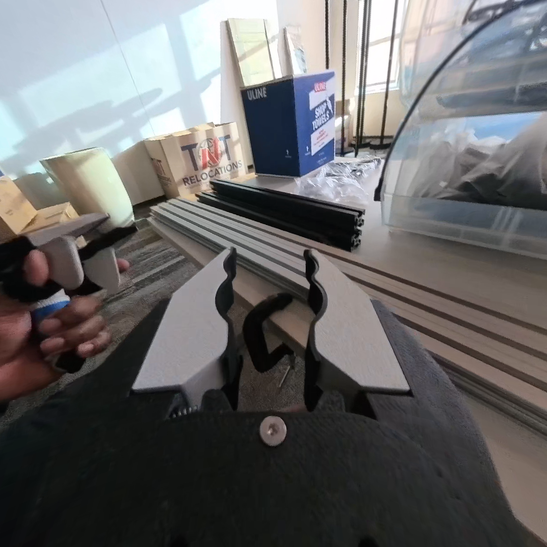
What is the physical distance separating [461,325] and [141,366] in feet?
0.910

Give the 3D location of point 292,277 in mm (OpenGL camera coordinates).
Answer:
(26, -6, -317)

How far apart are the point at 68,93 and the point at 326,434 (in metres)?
3.716

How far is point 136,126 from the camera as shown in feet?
9.376

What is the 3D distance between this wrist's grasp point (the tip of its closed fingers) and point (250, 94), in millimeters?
778

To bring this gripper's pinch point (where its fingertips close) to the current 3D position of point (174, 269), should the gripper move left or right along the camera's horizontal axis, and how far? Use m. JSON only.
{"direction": "left", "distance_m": 0.778}

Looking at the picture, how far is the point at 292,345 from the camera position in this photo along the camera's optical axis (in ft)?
0.937

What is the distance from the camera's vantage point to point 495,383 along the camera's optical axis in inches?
6.99

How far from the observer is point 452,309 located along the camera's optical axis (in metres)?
0.238

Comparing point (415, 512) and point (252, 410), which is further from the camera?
point (252, 410)

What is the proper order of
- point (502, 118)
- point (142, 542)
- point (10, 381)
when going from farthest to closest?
point (502, 118)
point (10, 381)
point (142, 542)

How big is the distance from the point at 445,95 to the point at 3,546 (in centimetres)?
62.5

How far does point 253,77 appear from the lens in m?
3.503

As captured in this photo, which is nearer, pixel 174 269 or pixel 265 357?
pixel 265 357

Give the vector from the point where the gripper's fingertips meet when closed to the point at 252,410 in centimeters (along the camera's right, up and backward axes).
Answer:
(-8.0, -54.4, -73.6)

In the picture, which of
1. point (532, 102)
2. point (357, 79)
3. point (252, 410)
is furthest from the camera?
point (357, 79)

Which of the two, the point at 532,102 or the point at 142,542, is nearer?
the point at 142,542

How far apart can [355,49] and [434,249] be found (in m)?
5.115

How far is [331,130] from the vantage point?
79.6 centimetres

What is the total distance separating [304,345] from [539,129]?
464 mm

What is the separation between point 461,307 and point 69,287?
0.390m

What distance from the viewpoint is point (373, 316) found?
87mm

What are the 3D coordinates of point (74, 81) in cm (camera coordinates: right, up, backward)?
(-207.9, 200.8, -239.8)

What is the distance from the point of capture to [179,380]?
0.064 m

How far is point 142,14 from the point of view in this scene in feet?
8.346

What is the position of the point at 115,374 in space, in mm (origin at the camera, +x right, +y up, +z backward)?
(-45, -29, -65)

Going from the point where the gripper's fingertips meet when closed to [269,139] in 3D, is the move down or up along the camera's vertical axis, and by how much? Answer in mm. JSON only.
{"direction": "up", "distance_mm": 425}
